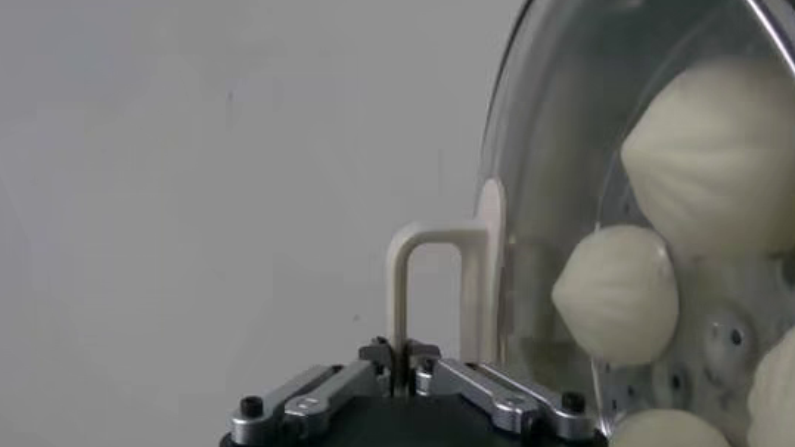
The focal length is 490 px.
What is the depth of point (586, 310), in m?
0.253
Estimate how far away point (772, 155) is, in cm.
15.5
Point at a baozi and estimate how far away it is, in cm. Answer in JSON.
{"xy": [729, 152], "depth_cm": 16.1}
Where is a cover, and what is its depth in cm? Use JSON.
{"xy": [662, 183], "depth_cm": 18.1}
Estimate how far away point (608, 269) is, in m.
0.247
